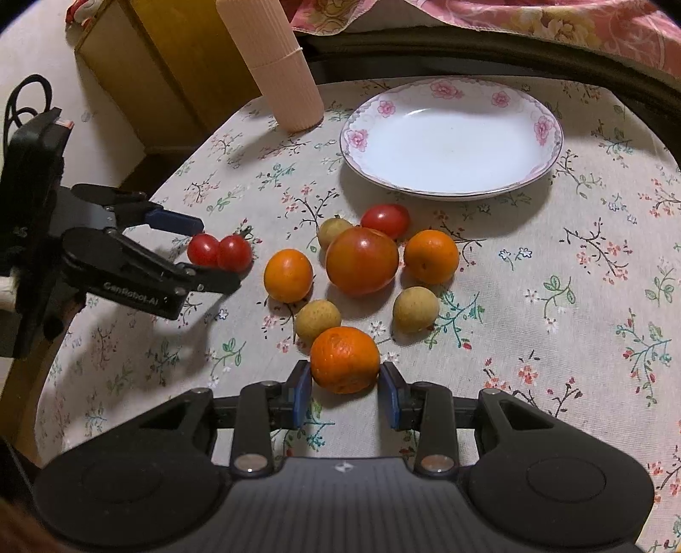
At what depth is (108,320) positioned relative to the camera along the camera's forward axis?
0.270 m

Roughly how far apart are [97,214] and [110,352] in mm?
147

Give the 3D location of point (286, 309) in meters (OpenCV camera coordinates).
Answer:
(-0.038, 0.010, 0.212)

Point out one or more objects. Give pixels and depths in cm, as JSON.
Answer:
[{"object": "orange", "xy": [344, 360], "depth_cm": 13.3}, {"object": "plate", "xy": [451, 141], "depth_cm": 24.0}]

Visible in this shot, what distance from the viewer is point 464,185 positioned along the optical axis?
8.33 inches

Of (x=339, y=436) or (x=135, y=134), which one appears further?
(x=135, y=134)

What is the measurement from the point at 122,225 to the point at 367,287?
0.198 meters

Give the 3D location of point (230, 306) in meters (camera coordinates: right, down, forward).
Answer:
(-0.085, 0.009, 0.228)

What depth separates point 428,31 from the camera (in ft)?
0.794

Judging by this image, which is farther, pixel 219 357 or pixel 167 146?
pixel 167 146

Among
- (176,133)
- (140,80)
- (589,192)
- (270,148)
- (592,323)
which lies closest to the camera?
(592,323)

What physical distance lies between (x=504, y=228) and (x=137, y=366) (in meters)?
0.307

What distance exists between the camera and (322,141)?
306 millimetres

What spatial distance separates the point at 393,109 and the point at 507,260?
0.190 m

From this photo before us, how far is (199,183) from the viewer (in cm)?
33.5

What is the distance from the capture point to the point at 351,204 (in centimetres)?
24.1

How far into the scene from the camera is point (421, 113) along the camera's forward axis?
267mm

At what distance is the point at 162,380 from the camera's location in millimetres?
213
